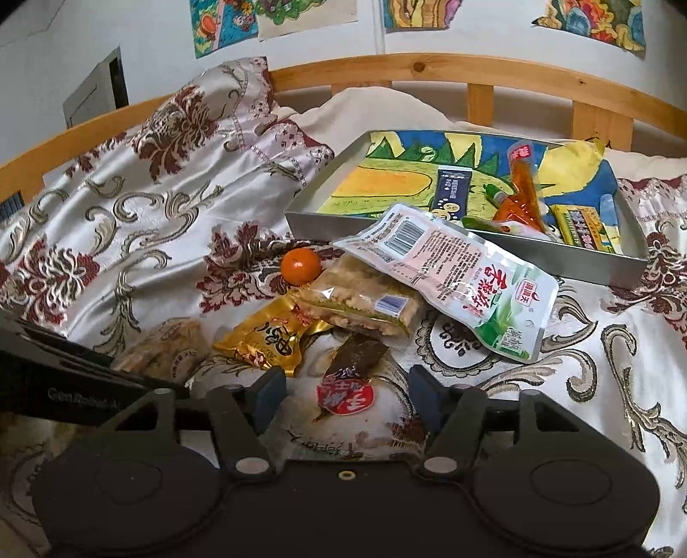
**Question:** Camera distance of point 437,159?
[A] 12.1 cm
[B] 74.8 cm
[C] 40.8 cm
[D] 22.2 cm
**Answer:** C

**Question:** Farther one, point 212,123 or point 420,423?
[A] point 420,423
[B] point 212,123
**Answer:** B

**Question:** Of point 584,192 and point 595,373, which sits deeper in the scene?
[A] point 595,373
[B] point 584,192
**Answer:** B

